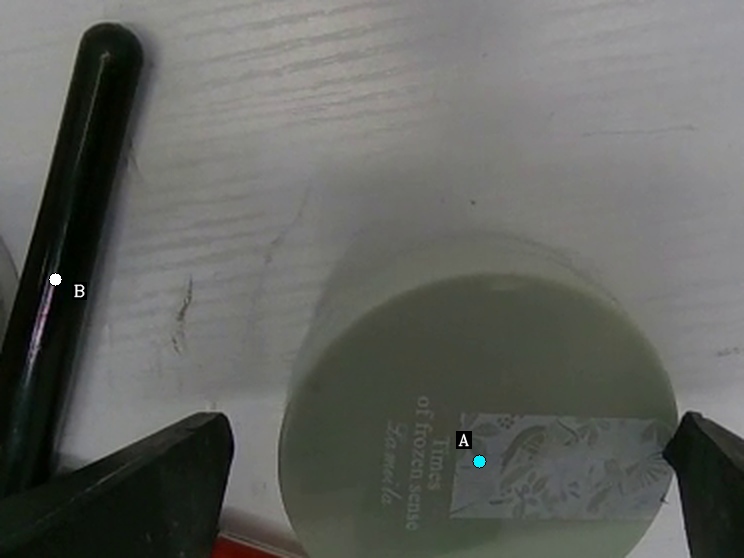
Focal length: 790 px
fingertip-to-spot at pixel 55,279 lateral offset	Left: 8 centimetres.
